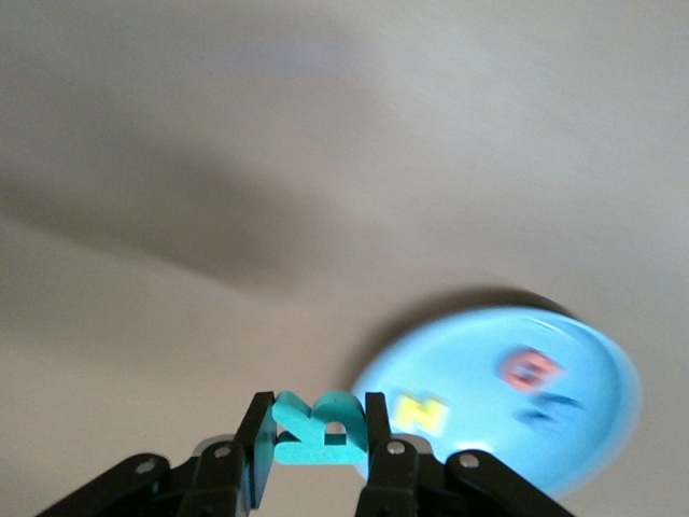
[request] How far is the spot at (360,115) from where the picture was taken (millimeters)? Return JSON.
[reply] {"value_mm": 220}
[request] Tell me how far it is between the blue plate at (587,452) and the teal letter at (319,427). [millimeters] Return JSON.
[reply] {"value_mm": 272}
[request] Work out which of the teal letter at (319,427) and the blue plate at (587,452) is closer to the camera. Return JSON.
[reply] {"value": "teal letter"}
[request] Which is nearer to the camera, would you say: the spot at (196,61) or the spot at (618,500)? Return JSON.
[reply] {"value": "spot at (196,61)"}
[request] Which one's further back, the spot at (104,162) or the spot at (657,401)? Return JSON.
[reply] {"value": "spot at (657,401)"}
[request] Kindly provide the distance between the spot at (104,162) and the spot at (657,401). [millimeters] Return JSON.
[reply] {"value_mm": 418}
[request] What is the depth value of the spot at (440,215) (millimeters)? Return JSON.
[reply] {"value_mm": 246}
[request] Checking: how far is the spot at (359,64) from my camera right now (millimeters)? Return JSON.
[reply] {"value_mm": 209}
